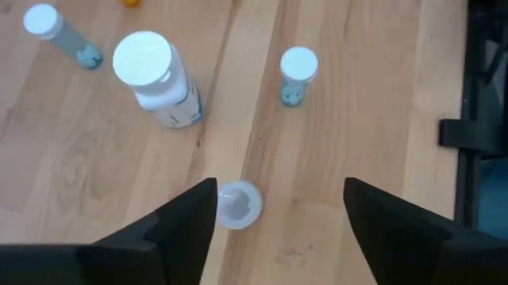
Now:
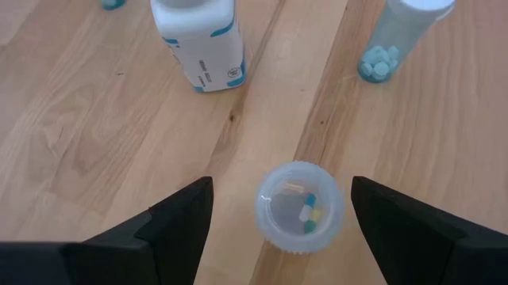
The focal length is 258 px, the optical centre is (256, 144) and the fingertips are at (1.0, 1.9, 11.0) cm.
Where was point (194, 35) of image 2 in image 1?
[165, 106]
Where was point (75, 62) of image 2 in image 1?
[73, 115]
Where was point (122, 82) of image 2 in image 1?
[114, 127]
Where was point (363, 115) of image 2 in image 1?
[286, 130]
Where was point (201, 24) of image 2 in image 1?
[168, 101]
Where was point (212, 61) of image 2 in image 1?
[178, 114]
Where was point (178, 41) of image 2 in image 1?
[155, 111]
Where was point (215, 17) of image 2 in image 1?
[176, 96]
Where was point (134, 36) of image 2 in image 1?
[115, 91]
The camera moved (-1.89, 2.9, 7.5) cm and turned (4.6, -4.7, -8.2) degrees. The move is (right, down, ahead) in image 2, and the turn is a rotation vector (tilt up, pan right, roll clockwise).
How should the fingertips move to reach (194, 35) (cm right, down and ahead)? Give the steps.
Same point in image 1: (165, 106)
Lens distortion: small
Corrected for the turn = (165, 106) rotated by (-4.6, 4.7, 8.2) degrees = (194, 117)
Disparity in y = 117 - 35 = 82 px
Pixels from centre = 117 - 144 = -27 px
Depth = (focal length * move down - pixels from centre * move ahead) / disparity = (258 * 2.9 - (-27) * 7.5) / 82 = (748.2 - (-202.5)) / 82 = 950.7 / 82 = 11.6 cm
Right of the camera = (x - centre x) * depth / focal length = (194 - 256) * 11.6 / 258 = -2.8 cm
Down from the camera = (y - centre y) * depth / focal length = (35 - 144) * 11.6 / 258 = -4.9 cm
From the fingertips = (right, down, depth) - fingertips = (-2.8, -4.9, 11.6) - (1.0, 1.9, 11.0) = (-3.8, -6.8, 0.6) cm
Between the fingers? no
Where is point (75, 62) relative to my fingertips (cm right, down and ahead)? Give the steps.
Same point in image 1: (73, 115)
Lens distortion: small
Corrected for the turn = (73, 115) rotated by (-4.6, 4.7, 8.2) degrees = (109, 114)
Disparity in y = 114 - 62 = 52 px
Pixels from centre = 114 - 144 = -30 px
Depth = (focal length * move down - pixels from centre * move ahead) / disparity = (258 * 2.9 - (-30) * 7.5) / 52 = (748.2 - (-225)) / 52 = 973.2 / 52 = 18.7 cm
Right of the camera ~ -13.3 cm
Down from the camera ~ -6.0 cm
From the fingertips = (right, down, depth) - fingertips = (-13.3, -6.0, 18.7) - (1.0, 1.9, 11.0) = (-14.3, -7.9, 7.7) cm
Between the fingers? no
